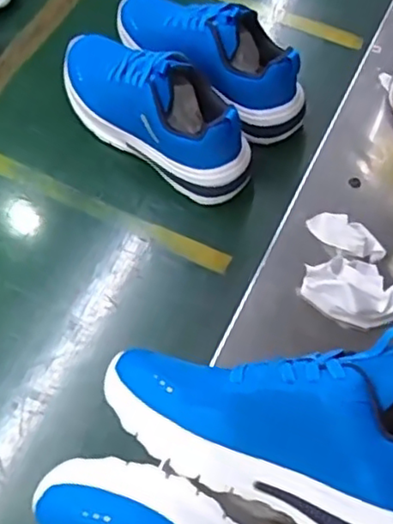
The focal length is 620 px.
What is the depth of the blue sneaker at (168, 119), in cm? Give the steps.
Edge pixels: (66, 49), (250, 171)
Real span parallel to the image plane ≈ 22.9 cm
Apparent span = √((250 - 66)² + (171 - 49)²) = 221 px
Distance = focal length × real span / apparent span = 620 × 22.9 / 221 = 64.2 cm
